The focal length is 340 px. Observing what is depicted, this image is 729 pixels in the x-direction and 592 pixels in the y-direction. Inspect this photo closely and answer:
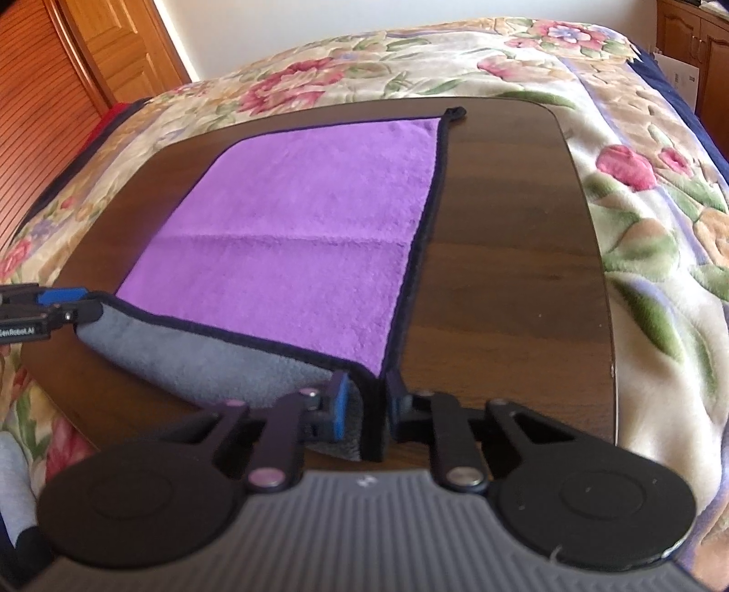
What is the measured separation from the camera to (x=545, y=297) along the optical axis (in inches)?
7.12

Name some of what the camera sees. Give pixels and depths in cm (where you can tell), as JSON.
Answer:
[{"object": "wooden door", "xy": [114, 46]}, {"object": "towel", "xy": [296, 219], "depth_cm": 26.2}, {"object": "table", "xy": [500, 273], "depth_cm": 19.6}]

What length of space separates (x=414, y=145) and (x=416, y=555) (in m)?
0.314

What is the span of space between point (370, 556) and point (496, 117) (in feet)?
1.247

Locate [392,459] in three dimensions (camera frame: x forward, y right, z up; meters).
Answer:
(0.137, 0.011, -0.070)

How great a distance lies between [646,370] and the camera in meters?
0.139

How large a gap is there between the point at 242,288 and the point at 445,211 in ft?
0.515

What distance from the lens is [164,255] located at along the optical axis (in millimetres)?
284

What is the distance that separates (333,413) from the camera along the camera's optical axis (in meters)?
0.092

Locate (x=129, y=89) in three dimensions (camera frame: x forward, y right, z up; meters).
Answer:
(1.155, -1.234, 1.089)

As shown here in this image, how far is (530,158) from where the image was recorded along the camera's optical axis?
0.838ft

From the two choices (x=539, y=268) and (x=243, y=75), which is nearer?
(x=539, y=268)

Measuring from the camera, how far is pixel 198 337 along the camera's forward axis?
205 mm

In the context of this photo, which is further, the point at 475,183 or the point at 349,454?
the point at 475,183

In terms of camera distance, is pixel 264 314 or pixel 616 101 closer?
pixel 264 314

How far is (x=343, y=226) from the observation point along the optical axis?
244mm

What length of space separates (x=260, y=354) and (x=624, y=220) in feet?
0.924

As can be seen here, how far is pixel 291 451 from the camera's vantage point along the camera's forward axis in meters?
0.064
